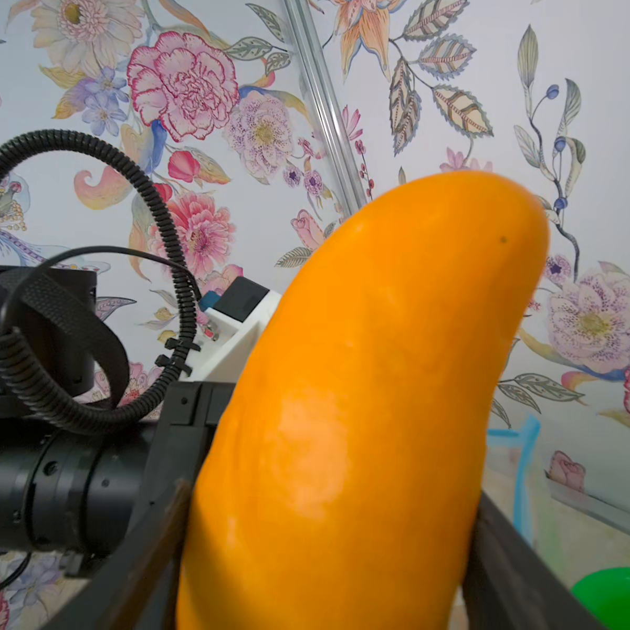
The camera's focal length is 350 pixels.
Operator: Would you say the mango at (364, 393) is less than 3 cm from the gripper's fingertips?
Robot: nope
